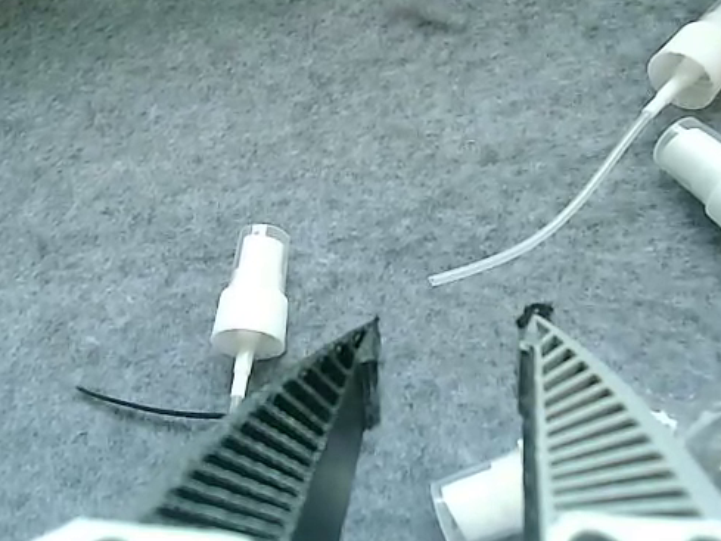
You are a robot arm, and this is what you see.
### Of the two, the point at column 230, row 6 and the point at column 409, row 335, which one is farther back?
The point at column 230, row 6.

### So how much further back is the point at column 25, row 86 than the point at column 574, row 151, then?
Roughly 0.122 m.

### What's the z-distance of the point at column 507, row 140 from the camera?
Roughly 0.229 m.

